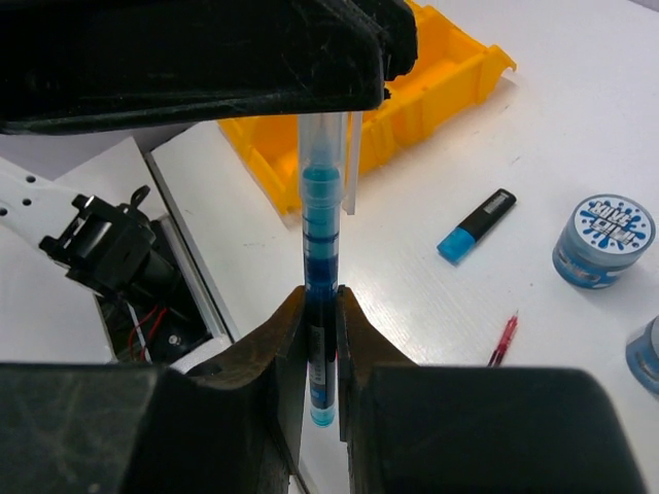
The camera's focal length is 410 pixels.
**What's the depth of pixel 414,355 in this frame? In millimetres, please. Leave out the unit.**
394

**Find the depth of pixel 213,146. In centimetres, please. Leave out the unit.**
60.3

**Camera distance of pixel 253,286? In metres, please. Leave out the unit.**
0.471

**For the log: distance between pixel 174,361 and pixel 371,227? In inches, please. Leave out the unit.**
10.4

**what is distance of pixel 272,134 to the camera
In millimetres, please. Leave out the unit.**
528

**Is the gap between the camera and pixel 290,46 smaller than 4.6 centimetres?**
no

